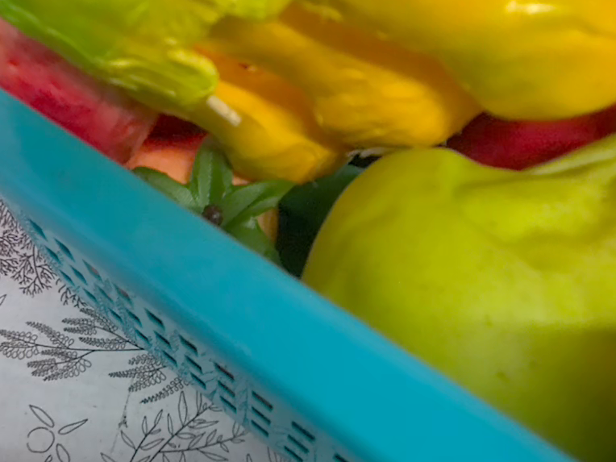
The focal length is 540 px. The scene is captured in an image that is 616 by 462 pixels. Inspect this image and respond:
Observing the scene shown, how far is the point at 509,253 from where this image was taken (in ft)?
0.346

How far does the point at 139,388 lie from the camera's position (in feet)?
0.533

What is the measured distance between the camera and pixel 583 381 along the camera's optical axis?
0.102m

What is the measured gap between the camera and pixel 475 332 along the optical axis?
100mm

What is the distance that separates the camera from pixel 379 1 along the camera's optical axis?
0.315 ft

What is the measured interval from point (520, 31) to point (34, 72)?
0.298 feet

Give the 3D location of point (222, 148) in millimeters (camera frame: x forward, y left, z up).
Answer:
(132, 22, 18)

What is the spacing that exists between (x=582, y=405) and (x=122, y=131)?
103mm

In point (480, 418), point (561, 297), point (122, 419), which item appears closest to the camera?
point (480, 418)

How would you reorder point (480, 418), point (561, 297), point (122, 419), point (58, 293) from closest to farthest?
1. point (480, 418)
2. point (561, 297)
3. point (122, 419)
4. point (58, 293)

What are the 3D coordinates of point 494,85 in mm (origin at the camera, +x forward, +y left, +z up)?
(108, -30, 23)

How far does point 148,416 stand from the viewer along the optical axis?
0.157 meters

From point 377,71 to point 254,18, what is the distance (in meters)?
0.027

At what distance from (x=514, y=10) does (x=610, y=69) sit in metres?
0.022

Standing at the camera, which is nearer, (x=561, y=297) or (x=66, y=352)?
(x=561, y=297)

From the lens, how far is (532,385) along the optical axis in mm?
100

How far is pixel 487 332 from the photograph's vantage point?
100mm

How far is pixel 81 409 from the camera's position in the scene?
15.3 cm

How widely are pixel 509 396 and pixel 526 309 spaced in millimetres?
14

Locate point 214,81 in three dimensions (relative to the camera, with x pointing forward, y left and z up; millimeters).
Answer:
(106, 19, 27)

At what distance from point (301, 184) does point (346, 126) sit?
2.8 centimetres

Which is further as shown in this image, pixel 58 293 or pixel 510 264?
pixel 58 293

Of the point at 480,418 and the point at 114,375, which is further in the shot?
the point at 114,375
